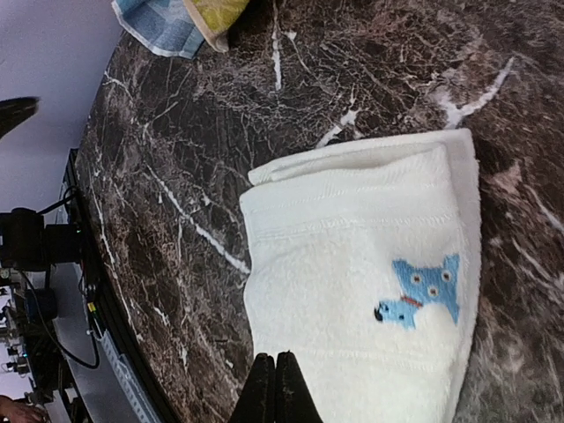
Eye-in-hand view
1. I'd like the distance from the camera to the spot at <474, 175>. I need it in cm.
11.1cm
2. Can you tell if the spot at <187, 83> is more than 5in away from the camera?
yes
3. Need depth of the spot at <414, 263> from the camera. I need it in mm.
122mm
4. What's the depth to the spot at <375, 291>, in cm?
13.6cm
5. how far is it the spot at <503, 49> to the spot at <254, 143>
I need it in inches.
6.5in
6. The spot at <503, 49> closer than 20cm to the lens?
yes
